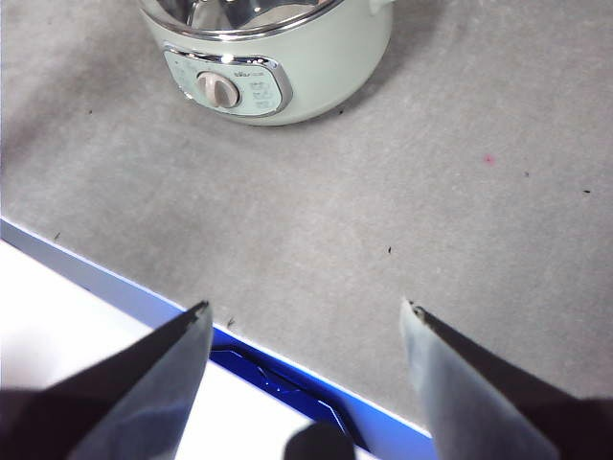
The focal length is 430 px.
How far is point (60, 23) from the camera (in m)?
0.580
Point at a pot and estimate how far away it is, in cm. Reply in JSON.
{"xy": [259, 61], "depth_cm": 35.9}
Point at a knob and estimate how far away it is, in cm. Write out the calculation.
Pixel: (217, 88)
Edges: (206, 72), (231, 106)
Apparent span = √((231 − 206)² + (106 − 72)²) = 42 px
Actual span ≈ 3.6 cm
Distance from the camera = focal length × actual span / apparent span = 430 × 3.6 / 42 = 36.9 cm
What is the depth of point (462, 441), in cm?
9.6
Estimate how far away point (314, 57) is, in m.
0.369
